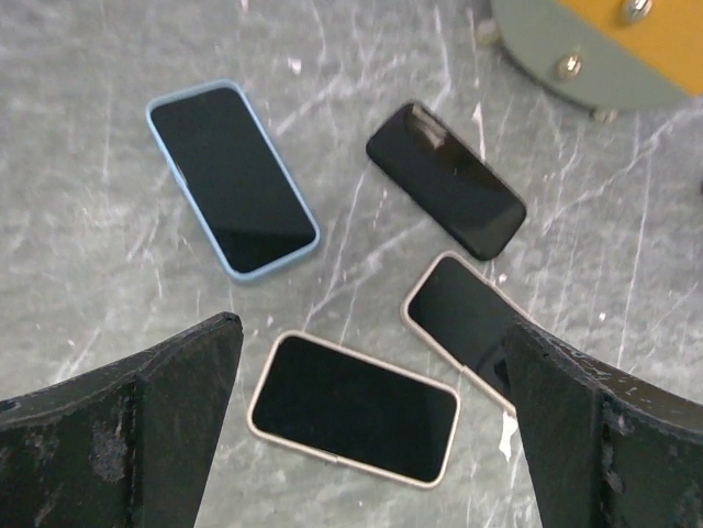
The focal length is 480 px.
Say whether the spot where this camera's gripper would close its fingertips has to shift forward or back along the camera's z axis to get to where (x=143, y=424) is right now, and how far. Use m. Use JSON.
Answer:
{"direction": "back", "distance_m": 0.054}

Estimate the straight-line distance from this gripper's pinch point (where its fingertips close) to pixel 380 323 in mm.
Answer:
228

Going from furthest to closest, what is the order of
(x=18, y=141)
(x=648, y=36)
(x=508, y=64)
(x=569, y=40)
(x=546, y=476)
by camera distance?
(x=508, y=64)
(x=569, y=40)
(x=648, y=36)
(x=18, y=141)
(x=546, y=476)

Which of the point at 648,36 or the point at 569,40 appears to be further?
the point at 569,40

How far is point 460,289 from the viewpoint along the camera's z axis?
39.1 centimetres

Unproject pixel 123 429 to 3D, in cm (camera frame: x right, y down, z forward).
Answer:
(-4.1, 3.0, 8.9)

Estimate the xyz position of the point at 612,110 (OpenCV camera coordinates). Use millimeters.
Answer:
(273, -161, 475)

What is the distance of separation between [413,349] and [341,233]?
0.11 metres

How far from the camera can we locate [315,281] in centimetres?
37.1

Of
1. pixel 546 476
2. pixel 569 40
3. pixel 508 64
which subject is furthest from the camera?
pixel 508 64

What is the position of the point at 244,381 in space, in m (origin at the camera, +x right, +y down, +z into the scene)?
(-0.074, 0.082, 0.339)

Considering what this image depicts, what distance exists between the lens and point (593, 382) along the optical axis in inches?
3.44

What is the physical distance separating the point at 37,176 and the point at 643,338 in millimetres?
525

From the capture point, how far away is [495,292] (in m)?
0.40

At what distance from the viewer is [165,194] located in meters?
0.36

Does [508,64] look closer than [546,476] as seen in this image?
No

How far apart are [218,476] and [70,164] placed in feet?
0.78

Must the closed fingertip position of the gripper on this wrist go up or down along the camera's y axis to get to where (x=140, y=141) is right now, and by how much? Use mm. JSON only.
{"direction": "up", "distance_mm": 109}

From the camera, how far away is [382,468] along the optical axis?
1.100 feet

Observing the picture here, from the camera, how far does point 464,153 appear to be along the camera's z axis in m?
0.43

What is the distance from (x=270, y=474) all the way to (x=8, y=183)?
0.26 m

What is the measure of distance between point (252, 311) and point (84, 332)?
10.7 cm

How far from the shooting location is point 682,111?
21.33 inches

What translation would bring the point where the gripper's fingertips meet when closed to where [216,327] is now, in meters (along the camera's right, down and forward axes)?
(-0.043, -0.001, -0.014)

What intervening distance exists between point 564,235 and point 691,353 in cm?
18.2

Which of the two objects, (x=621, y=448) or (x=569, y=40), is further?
(x=569, y=40)

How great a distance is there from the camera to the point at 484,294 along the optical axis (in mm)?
396
